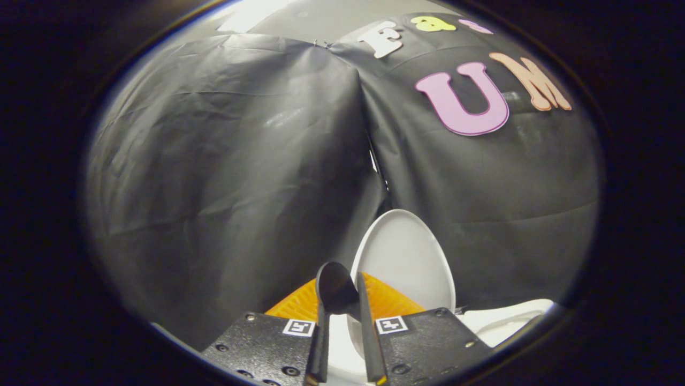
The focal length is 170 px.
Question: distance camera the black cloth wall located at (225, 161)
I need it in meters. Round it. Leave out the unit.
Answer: 0.33

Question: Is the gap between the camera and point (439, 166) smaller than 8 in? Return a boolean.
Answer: false

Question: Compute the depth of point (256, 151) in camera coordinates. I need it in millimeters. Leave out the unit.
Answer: 378

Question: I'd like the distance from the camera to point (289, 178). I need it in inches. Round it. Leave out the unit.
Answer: 16

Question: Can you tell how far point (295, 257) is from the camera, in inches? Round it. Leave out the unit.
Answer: 14

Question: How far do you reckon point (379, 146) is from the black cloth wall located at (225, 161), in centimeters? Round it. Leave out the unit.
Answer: 53

